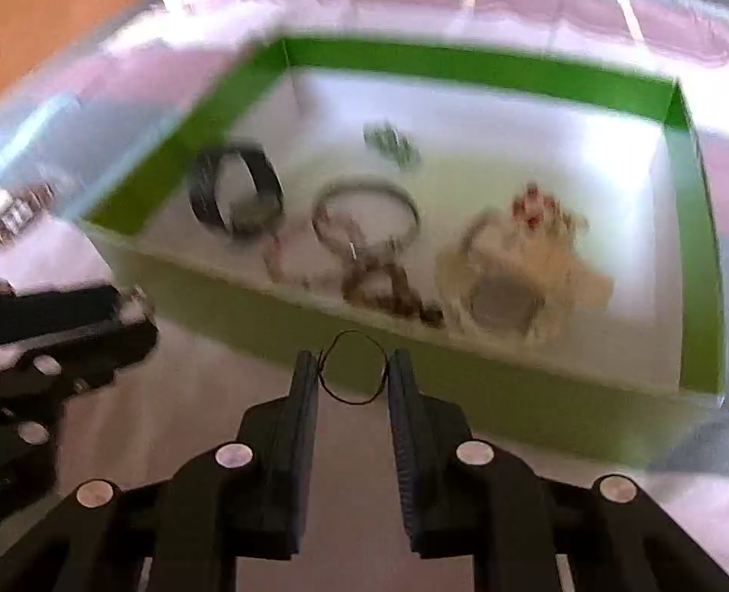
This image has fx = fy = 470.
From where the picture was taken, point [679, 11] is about 0.416 m away.
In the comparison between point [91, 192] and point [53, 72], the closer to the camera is point [91, 192].
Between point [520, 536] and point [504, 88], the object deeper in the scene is point [504, 88].
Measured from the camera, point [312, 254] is 0.260 m away.
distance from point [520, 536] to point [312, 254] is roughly 0.214 m
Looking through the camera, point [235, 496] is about 0.074 m away.
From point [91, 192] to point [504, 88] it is 0.319 m.
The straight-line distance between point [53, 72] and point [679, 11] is 0.860 m.
